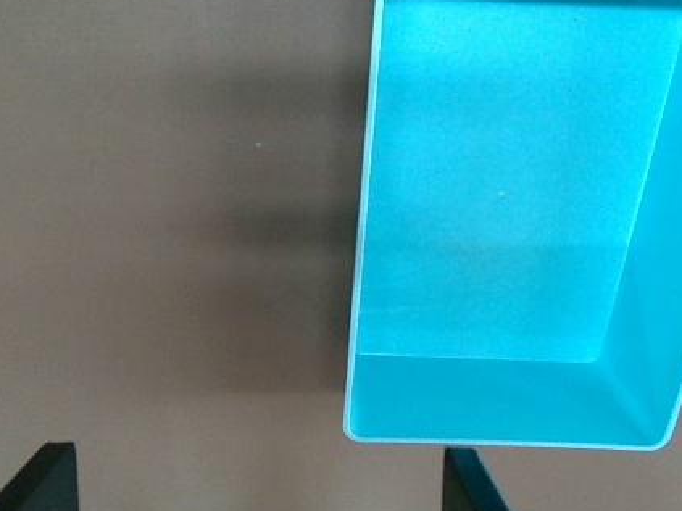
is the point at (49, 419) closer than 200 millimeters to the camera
nope
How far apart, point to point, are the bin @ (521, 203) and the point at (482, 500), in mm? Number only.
397
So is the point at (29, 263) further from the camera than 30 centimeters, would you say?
yep
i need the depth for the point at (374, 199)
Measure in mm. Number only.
488
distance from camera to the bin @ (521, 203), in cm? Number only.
50
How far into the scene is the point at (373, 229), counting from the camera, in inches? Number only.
20
